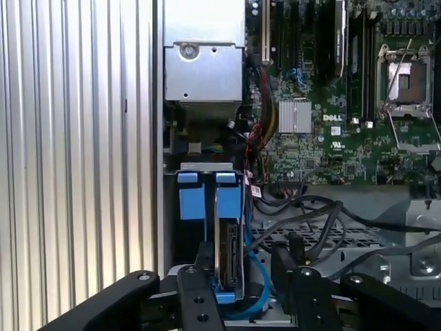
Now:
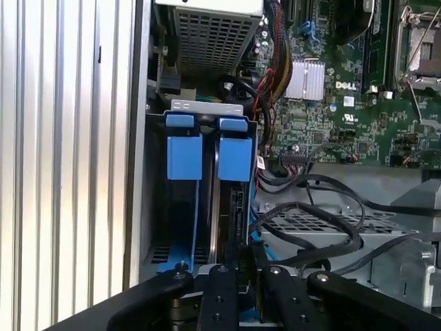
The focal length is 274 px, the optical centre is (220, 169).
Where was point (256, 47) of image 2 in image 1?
[251, 94]
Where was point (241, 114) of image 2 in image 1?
[231, 169]
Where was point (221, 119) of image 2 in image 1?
[217, 174]
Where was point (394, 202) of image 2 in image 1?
[378, 218]
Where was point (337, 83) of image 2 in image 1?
[325, 116]
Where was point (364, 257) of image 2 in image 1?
[344, 268]
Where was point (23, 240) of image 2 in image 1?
[74, 258]
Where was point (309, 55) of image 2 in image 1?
[297, 95]
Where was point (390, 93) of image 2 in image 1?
[370, 123]
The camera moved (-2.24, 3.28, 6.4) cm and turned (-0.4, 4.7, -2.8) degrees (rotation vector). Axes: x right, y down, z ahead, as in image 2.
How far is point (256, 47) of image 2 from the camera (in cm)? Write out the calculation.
Match in image 1: (251, 94)
Lens distortion: small
With the camera's turn undone = (251, 94) rotated by (0.4, -4.7, 2.8) degrees = (232, 93)
Disparity in y = 93 − 47 = 46 px
Pixels from centre = 93 − 169 = -76 px
Depth = (focal length × move down − pixels from centre × move ahead) ÷ disparity = (274 × 3.28 − (-76) × 6.4) ÷ 46 = (898.72 − (-486.4)) ÷ 46 = 1385.12 ÷ 46 = 30.1 cm
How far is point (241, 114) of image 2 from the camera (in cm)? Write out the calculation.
Match in image 1: (231, 169)
Lens distortion: small
With the camera's turn undone = (231, 169) rotated by (0.4, -4.7, 2.8) degrees = (209, 167)
Disparity in y = 167 − 114 = 53 px
Pixels from centre = 167 − 169 = -2 px
Depth = (focal length × move down − pixels from centre × move ahead) ÷ disparity = (274 × 3.28 − (-2) × 6.4) ÷ 53 = (898.72 − (-12.8)) ÷ 53 = 911.52 ÷ 53 = 17.2 cm
